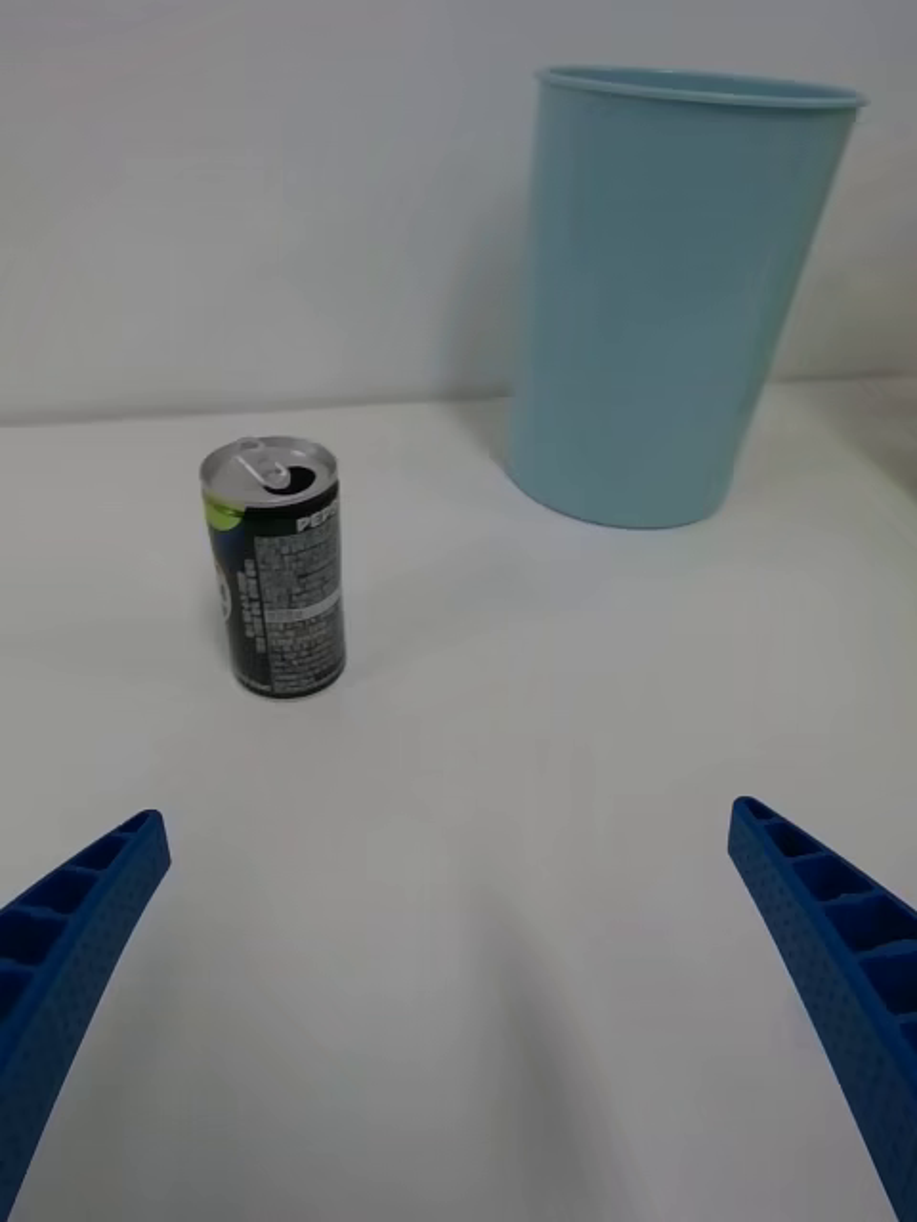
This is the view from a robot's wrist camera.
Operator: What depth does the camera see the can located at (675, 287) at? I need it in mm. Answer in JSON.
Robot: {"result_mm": 374}
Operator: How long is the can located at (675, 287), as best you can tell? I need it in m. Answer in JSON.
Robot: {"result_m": 0.267}
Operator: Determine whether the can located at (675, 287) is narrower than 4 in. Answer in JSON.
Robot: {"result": false}
